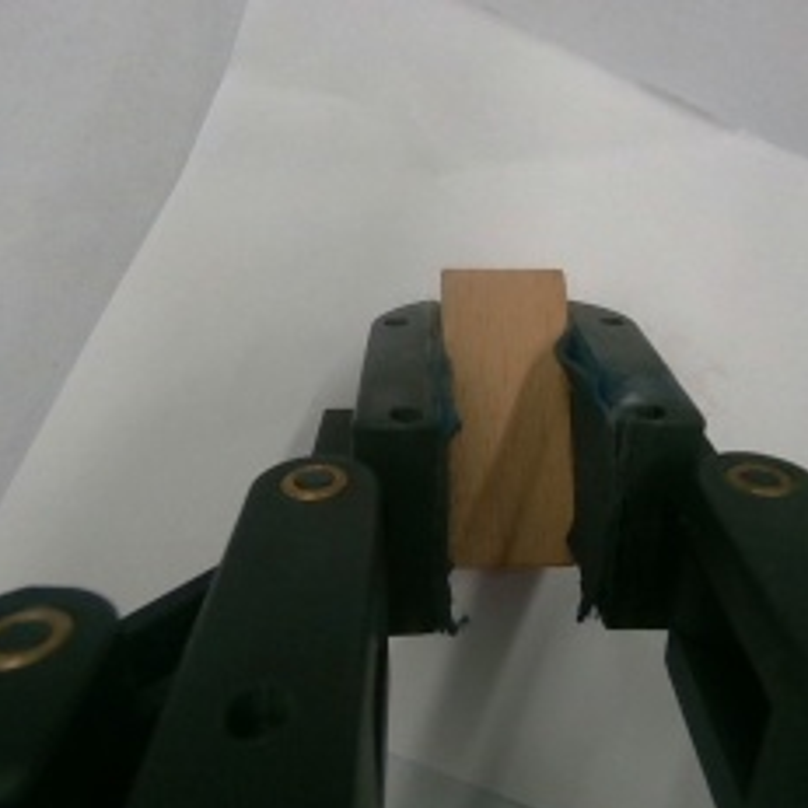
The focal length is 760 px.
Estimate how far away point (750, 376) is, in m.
0.114
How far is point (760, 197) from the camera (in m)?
0.119
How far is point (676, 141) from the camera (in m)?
0.120
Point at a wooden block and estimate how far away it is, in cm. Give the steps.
Pixel: (508, 410)
Endpoints: (504, 269), (511, 566)
Size in pixels = √((511 − 504)² + (566 − 269)²) = 297 px
Actual size ≈ 3.7 cm
Distance from the camera = focal length × actual size / size in pixels = 760 × 3.7 / 297 = 9.5 cm
